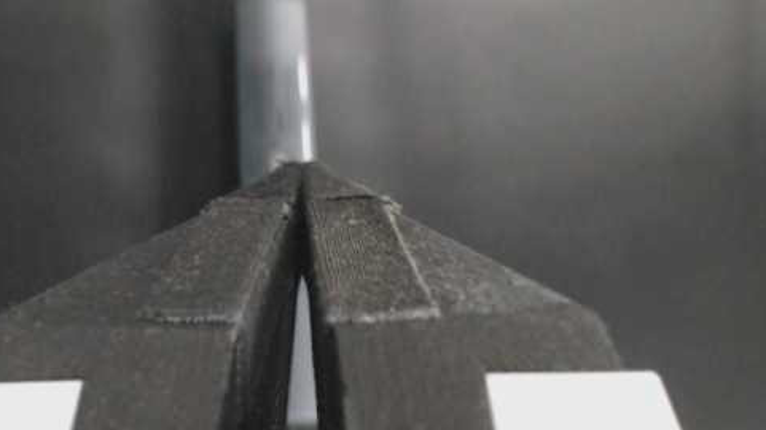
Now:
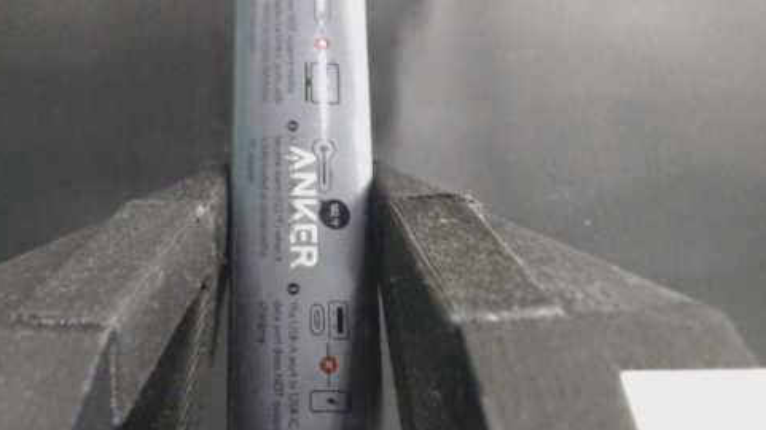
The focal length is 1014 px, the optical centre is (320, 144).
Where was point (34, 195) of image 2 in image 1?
[26, 108]
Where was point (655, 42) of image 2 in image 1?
[514, 6]
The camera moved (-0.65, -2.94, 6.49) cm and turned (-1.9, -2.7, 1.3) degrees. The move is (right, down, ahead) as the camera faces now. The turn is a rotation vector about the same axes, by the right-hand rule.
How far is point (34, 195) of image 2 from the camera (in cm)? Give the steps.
Same point in image 1: (26, 108)
Lens distortion: small
Without the rotation = (26, 108) rotated by (1.9, 2.7, -1.3) degrees = (76, 81)
Parallax in y = 81 - 195 = -114 px
Pixels from centre = 81 - 144 = -63 px
Depth = (focal length * move down - pixels from centre * move ahead) / parallax = (1014 * (-2.94) - (-63) * 6.49) / (-114) = (-2981.16 - (-408.87)) / (-114) = -2572.29 / (-114) = 22.6 cm
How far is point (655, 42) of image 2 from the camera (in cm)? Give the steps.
Same point in image 1: (514, 6)
Lens distortion: small
Without the rotation = (514, 6) rotated by (1.9, 2.7, -1.3) degrees = (562, -35)
Parallax in x = 562 - 655 = -93 px
Pixels from centre = 562 - 320 = 242 px
Depth = (focal length * move right - pixels from centre * move ahead) / parallax = (1014 * (-0.65) - 242 * 6.49) / (-93) = (-659.1 - 1570.58) / (-93) = -2229.68 / (-93) = 24.0 cm
